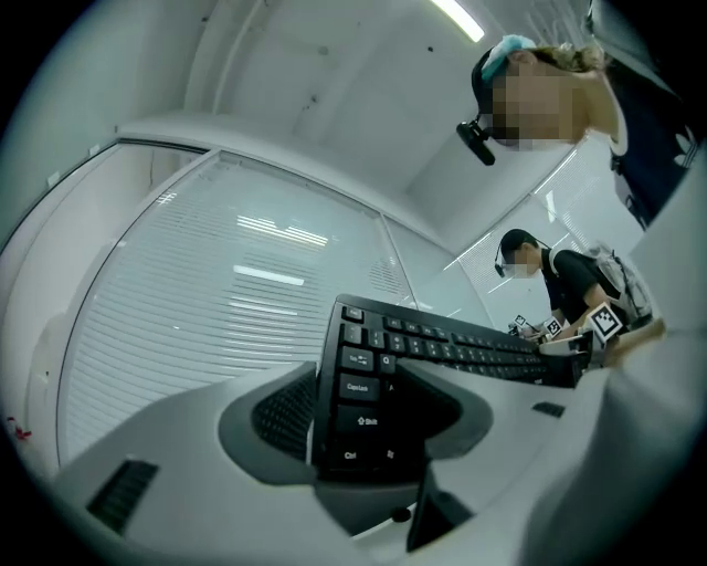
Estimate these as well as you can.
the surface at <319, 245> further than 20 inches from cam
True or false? True
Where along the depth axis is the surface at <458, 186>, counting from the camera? ~71.3 inches
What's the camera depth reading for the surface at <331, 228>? ~34.0 inches
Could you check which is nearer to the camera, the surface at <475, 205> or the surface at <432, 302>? The surface at <432, 302>
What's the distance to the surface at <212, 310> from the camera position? ~13.7 inches
